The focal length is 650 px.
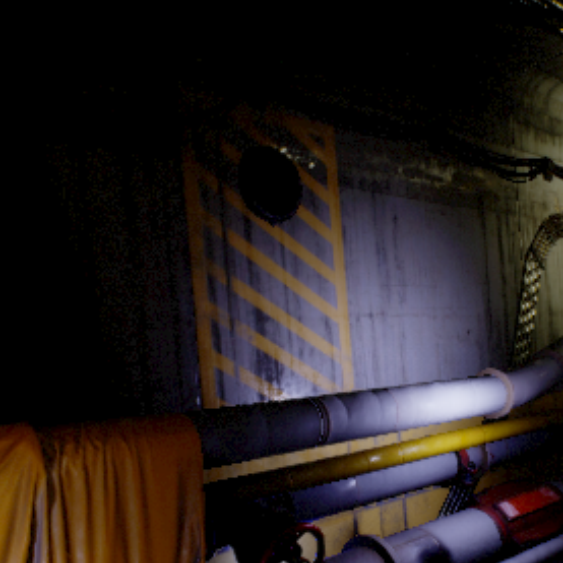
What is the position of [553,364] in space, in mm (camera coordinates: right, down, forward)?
(3781, 1153, 8525)

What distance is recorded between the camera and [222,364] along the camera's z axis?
6860 millimetres

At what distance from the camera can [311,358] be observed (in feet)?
24.8

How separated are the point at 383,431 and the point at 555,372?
3356mm

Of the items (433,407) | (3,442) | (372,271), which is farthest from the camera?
(372,271)

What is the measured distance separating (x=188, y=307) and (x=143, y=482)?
2234mm

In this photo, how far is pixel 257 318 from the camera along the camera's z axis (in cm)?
720

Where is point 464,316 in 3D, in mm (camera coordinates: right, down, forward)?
(2711, 526, 9336)

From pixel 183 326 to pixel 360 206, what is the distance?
2.95 metres

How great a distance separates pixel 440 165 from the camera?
9435mm

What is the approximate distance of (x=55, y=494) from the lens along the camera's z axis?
4.49m

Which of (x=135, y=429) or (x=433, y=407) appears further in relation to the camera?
(x=433, y=407)

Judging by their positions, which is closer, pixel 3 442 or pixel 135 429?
pixel 3 442

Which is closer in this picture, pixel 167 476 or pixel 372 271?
pixel 167 476

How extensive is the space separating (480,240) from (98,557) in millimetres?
7241

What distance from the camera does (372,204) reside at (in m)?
8.51

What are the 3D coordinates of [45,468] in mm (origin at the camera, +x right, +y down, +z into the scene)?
(-1542, 1266, 4436)

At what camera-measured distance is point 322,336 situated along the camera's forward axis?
7.70 metres

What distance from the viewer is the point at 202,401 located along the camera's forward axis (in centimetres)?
665

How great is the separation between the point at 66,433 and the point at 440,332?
18.6ft

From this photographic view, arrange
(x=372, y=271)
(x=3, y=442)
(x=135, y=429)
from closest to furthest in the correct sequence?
(x=3, y=442) < (x=135, y=429) < (x=372, y=271)

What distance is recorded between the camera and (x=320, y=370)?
7.60 meters

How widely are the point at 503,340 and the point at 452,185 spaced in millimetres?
2501
